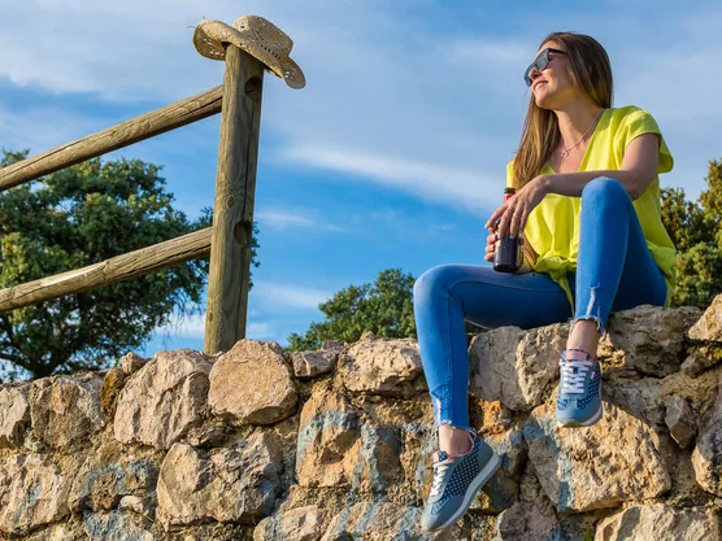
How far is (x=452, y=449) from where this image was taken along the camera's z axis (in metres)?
2.25

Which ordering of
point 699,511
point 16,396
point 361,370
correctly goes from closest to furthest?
1. point 699,511
2. point 361,370
3. point 16,396

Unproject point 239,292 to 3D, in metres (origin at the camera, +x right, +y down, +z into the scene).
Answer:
(-0.42, 0.08, 3.33)

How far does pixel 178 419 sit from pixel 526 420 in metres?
1.14

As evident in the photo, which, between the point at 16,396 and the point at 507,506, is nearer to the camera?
the point at 507,506

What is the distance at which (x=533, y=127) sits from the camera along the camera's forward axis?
2748mm

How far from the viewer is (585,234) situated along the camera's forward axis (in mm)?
2225

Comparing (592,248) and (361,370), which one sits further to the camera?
(361,370)

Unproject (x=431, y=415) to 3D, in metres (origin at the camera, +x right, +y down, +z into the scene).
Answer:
(0.18, 0.38, 2.50)

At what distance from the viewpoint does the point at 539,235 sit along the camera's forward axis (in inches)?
102

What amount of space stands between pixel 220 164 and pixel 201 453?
1.11 meters

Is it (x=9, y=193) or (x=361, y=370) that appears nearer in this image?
(x=361, y=370)

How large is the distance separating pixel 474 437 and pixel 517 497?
0.20 m

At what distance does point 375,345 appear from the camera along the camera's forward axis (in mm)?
2606

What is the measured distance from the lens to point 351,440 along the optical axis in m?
2.60

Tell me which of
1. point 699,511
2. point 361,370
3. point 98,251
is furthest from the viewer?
point 98,251

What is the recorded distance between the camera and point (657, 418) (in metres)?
2.17

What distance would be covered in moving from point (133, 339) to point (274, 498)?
12.0 m

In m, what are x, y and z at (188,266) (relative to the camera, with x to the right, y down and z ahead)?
(-2.54, -0.06, 14.17)

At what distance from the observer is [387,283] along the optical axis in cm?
1636

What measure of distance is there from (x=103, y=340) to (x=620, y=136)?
41.1 feet

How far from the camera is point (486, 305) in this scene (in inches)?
95.7

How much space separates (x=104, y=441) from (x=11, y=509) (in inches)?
19.0
